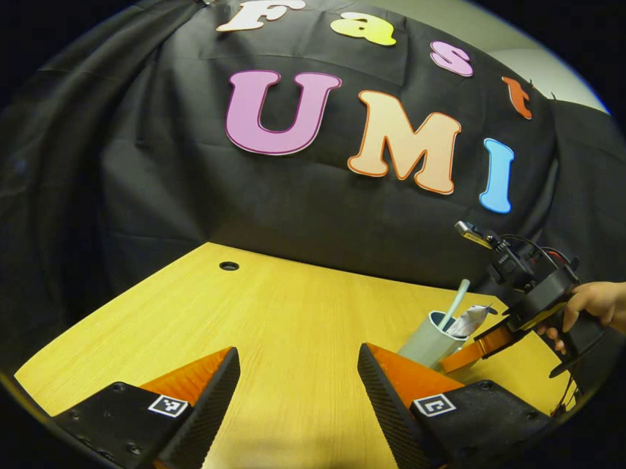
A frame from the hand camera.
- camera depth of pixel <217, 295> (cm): 44.0
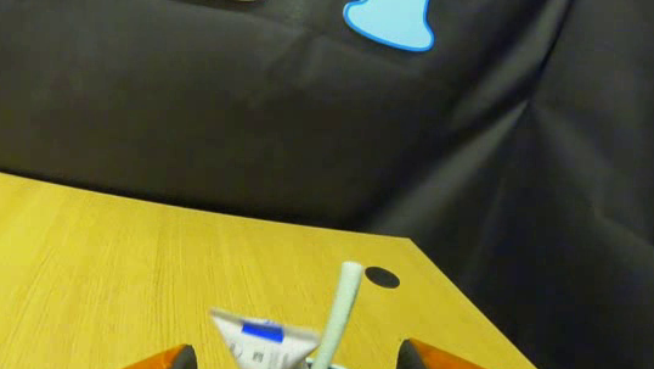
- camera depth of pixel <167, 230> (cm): 47.9
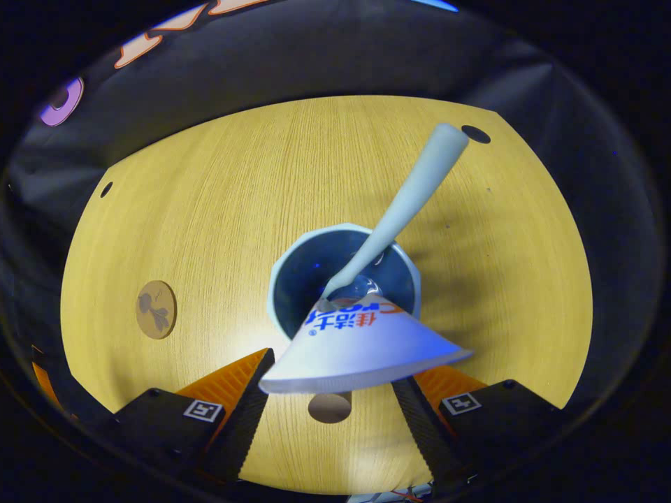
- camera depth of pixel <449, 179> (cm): 24.5
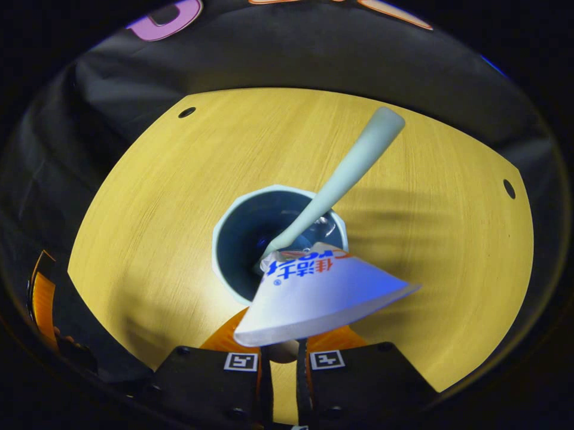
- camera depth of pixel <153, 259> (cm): 24.2
